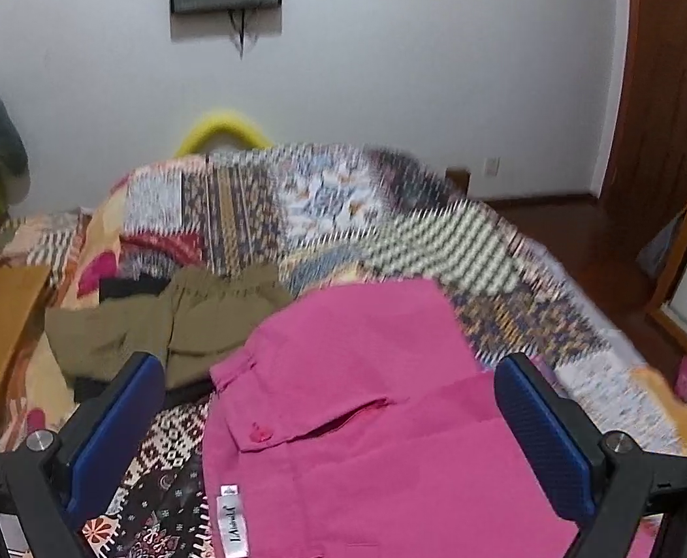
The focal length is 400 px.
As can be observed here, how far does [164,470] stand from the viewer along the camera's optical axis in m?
0.326

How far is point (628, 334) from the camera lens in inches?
48.36

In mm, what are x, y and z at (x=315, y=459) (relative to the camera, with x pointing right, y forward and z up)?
(-20, 284, -138)

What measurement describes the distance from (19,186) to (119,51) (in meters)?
0.726

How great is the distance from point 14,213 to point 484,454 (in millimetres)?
1898

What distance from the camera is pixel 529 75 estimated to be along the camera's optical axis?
5.337 feet

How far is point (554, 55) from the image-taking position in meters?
1.591

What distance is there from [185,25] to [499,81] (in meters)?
1.384

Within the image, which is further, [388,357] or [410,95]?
[410,95]

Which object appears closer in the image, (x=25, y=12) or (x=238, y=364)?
(x=238, y=364)

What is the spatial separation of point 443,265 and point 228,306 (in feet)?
1.059

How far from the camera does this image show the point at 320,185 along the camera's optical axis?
79.9cm

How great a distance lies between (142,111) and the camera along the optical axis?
1286 mm

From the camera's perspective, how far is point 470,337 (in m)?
0.487

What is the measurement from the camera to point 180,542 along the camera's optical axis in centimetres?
23.6

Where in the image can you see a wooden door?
(673,51)

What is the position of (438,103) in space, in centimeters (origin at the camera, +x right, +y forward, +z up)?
(42.3, 160.3, 75.9)

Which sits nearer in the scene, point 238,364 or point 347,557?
point 347,557

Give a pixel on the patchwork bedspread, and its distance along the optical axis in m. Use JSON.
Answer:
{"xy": [392, 214], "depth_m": 0.728}
